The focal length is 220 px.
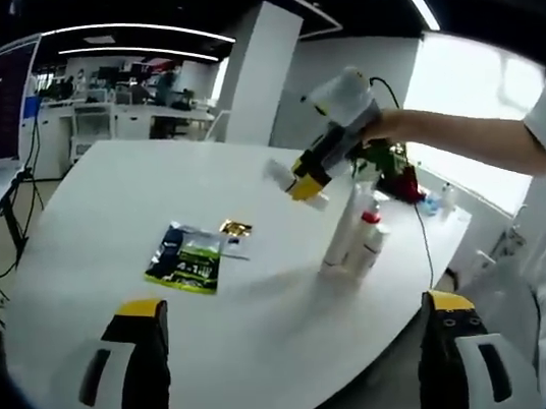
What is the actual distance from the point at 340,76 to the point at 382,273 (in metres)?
0.396

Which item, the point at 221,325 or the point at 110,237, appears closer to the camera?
the point at 221,325

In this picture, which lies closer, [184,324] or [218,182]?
[184,324]

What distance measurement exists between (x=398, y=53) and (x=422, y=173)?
5.362ft

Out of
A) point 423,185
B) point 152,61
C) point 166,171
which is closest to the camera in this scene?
point 166,171

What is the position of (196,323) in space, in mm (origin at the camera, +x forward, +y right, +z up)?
(238, -103, -154)

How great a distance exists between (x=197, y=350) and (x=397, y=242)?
58.4 centimetres

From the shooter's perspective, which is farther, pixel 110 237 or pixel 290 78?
pixel 290 78

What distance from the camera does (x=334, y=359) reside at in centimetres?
22.2

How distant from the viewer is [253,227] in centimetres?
47.8

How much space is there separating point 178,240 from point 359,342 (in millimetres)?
348

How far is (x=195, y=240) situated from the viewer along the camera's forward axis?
0.384 meters

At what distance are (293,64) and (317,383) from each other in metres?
4.350

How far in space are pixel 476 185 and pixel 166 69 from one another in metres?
6.403

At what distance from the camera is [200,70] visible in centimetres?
471.4

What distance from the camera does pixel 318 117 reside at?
3.144 m

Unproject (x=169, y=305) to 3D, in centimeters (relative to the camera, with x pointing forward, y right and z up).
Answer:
(24.9, -14.5, -13.9)

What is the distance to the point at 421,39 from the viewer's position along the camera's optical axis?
63.40 inches

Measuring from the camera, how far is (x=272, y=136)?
4.022 metres

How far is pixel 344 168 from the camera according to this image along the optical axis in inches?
11.20

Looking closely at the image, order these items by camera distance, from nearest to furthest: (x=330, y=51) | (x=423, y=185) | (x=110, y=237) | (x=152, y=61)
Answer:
(x=110, y=237) → (x=423, y=185) → (x=330, y=51) → (x=152, y=61)

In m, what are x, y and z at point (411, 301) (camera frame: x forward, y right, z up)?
(0.335, 0.271, -0.200)

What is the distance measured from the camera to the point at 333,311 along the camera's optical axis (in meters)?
0.301
